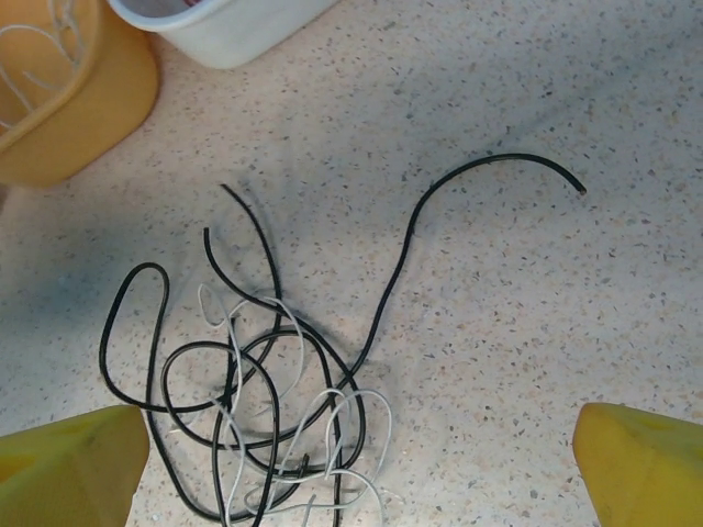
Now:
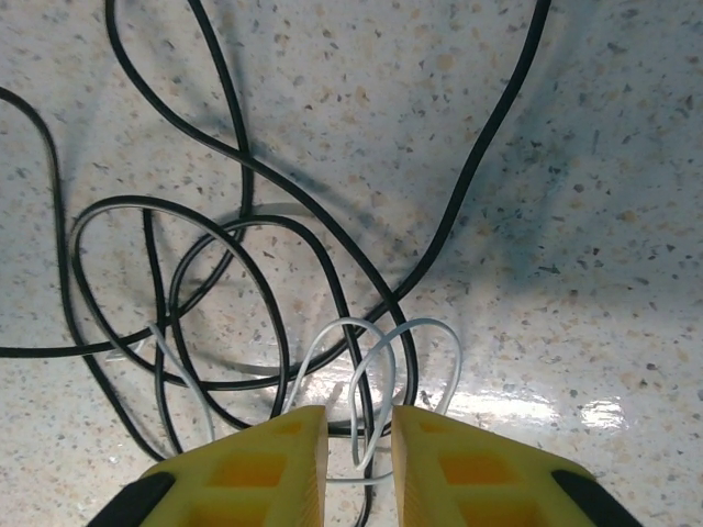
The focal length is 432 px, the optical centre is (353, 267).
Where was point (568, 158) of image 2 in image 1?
[431, 299]
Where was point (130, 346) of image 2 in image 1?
[184, 419]
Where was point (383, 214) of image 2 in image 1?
[344, 330]
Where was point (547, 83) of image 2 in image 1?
[417, 266]
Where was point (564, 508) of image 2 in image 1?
on the gripper
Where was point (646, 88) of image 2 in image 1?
[459, 268]
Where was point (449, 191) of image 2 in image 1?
[377, 317]
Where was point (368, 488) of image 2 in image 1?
[337, 512]
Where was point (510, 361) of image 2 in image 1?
[415, 411]
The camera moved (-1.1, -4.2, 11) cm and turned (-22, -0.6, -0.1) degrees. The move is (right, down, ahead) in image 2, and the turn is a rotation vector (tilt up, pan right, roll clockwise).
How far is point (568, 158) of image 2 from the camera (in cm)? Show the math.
Match in image 1: (431, 299)
Lens distortion: small
With the camera's turn undone = (431, 299) rotated by (22, 0.6, 0.1) degrees = (440, 129)
Shift in x = 440 - 568 = -128 px
Pixels from centre = 440 - 353 = 87 px
Depth = (focal length * move right - pixels from centre * move ahead) / shift = (432 * (-1.1) - 87 * 11) / (-128) = (-475.2 - 957) / (-128) = -1432.2 / (-128) = 11.2 cm
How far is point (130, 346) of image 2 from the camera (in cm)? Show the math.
Match in image 1: (184, 419)
Lens distortion: small
With the camera's turn undone = (184, 419) rotated by (22, 0.6, 0.1) degrees = (198, 247)
Shift in y = 247 - 346 = -99 px
Pixels from centre = 247 - 267 = -20 px
Depth = (focal length * move down - pixels from centre * move ahead) / shift = (432 * (-4.2) - (-20) * 11) / (-99) = (-1814.4 - (-220)) / (-99) = -1594.4 / (-99) = 16.1 cm
